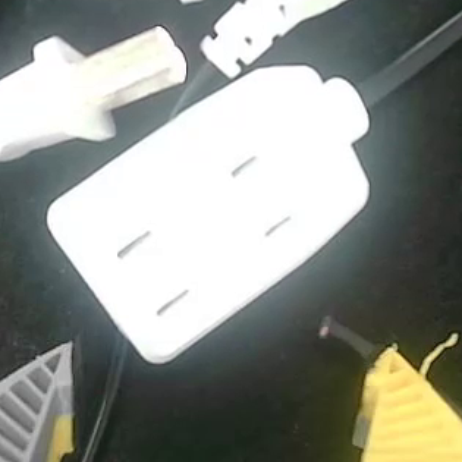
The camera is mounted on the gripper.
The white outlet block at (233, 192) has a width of 32 mm.
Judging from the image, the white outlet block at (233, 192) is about 55 mm long.
